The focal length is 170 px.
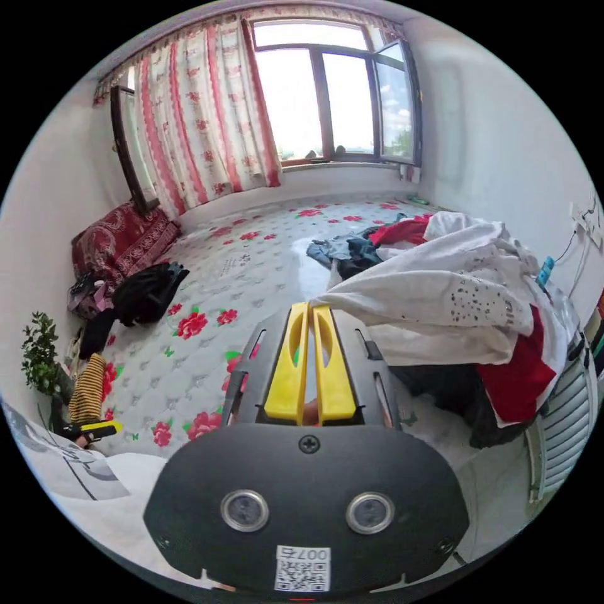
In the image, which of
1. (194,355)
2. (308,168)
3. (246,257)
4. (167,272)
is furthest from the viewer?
(308,168)

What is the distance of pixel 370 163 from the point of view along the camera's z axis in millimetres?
1441

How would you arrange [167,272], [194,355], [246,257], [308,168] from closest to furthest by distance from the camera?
[194,355]
[167,272]
[246,257]
[308,168]

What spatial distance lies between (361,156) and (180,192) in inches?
78.36

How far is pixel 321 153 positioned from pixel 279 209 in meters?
0.880

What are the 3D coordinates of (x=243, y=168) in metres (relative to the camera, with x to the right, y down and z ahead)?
(-0.566, -1.329, 1.319)

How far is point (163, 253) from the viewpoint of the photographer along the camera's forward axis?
1354 mm

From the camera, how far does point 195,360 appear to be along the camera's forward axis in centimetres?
53.0

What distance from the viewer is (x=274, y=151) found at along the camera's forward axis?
1.260 meters

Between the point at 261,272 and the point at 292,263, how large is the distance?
16.2 cm

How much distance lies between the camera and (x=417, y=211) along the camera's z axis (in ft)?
4.387

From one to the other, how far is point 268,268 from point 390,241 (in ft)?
1.907

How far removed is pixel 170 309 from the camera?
0.755 m

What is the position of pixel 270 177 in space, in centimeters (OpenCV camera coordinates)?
(-31.3, -124.6, 140.0)

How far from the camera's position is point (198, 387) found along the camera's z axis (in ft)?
1.491

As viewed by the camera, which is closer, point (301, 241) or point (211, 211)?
point (301, 241)

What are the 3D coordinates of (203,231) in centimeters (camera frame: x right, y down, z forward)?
(-102.5, -78.5, 154.9)

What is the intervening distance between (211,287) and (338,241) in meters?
0.696

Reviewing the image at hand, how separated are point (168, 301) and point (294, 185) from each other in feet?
5.140

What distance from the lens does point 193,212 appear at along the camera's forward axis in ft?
5.041

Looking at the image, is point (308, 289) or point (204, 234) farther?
point (204, 234)

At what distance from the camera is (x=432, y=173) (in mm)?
1307

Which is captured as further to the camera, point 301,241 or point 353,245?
point 301,241
